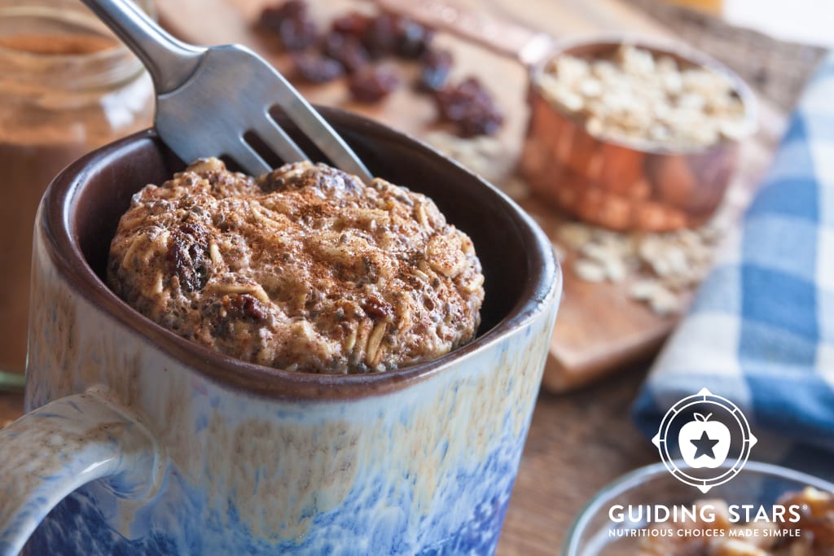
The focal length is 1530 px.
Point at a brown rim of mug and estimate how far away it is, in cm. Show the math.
Location: (251, 372)
Edges: (50, 255), (539, 313)
Span in pixels = √((539 - 50)² + (313 - 255)²) = 492 px
Actual span ≈ 7.7 cm
Depth = focal length × actual span / span in pixels = 1530 × 7.7 / 492 = 23.9 cm
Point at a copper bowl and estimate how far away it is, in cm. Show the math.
Location: (624, 163)
Edges: (525, 141), (732, 172)
Span in pixels = √((732 - 525)² + (172 - 141)²) = 209 px
Actual span ≈ 6.2 cm
Depth = focal length × actual span / span in pixels = 1530 × 6.2 / 209 = 45.4 cm
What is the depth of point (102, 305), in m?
0.237
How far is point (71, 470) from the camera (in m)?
0.232
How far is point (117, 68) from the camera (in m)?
0.339
